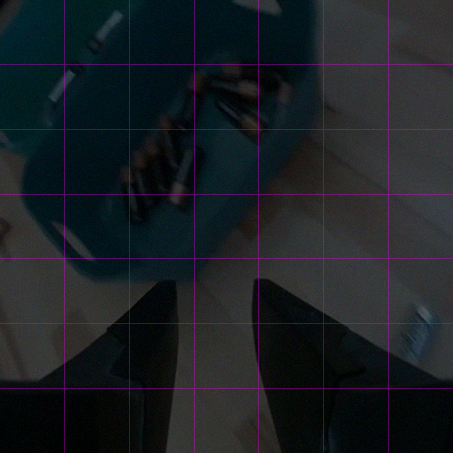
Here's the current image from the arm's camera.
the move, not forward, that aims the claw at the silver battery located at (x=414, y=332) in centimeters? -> You point straight at the silver battery located at (x=414, y=332) after moving 11.0 centimetres right and 6.3 centimetres down.
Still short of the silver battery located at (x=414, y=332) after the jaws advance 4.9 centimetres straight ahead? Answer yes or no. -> Yes
